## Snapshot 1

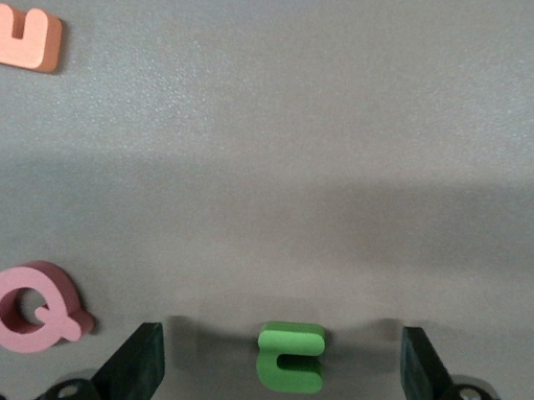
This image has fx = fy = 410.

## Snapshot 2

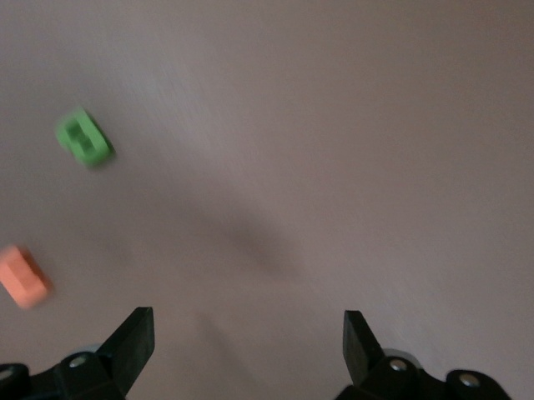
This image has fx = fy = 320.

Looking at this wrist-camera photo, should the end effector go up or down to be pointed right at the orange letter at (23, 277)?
up
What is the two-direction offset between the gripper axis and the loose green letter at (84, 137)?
11.0 centimetres left, 10.1 centimetres up
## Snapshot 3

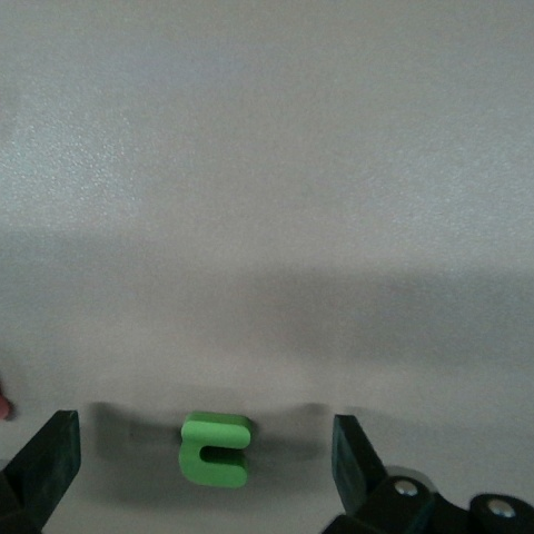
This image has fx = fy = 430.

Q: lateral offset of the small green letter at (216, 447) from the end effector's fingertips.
0.4 centimetres right
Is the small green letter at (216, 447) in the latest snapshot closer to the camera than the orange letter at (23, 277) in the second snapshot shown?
yes
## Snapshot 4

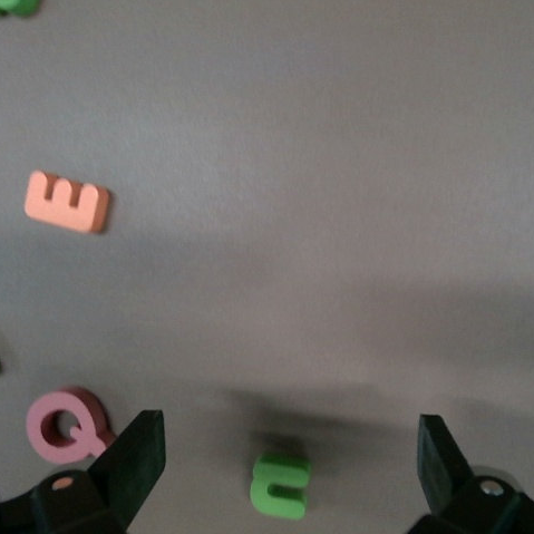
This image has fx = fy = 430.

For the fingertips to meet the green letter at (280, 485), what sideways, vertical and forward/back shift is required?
0.7 centimetres left, 3.3 centimetres down, 2.1 centimetres forward
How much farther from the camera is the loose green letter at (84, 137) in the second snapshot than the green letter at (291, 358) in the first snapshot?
5.7 centimetres
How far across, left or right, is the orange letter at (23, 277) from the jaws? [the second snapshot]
14.5 centimetres left
